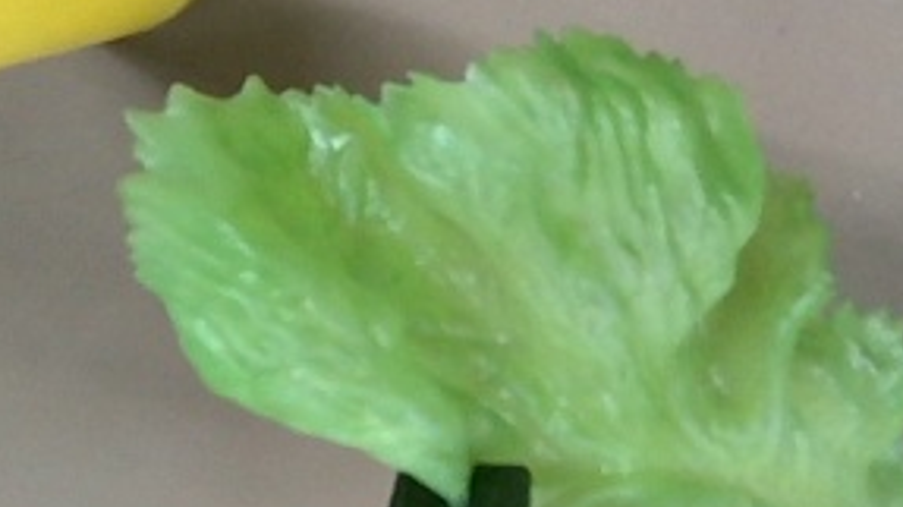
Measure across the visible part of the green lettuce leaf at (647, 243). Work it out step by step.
True size: about 5.7 cm
Edge pixels: (515, 461), (737, 95)
Apparent size = sqrt((737 - 515)^2 + (461 - 95)^2) = 428 px
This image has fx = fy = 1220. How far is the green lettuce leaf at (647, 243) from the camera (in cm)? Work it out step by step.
Depth = focal length * true size / apparent size = 1220 * 5.7 / 428 = 16.2 cm
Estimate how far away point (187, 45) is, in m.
0.265
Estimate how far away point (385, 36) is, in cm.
26.2
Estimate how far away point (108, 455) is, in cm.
28.0
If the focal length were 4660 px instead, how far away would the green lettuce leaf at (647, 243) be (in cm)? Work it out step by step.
Depth = focal length * true size / apparent size = 4660 * 5.7 / 428 = 62.1 cm
